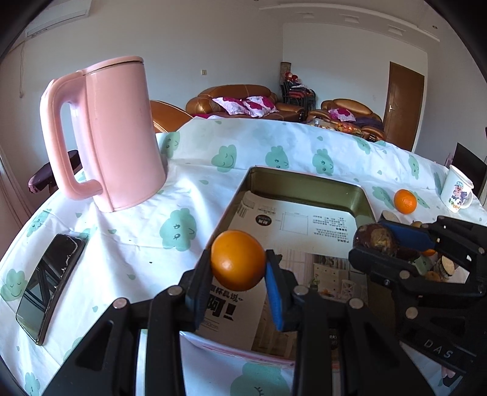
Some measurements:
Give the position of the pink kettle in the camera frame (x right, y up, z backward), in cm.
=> -15.8, 13.6, -15.1
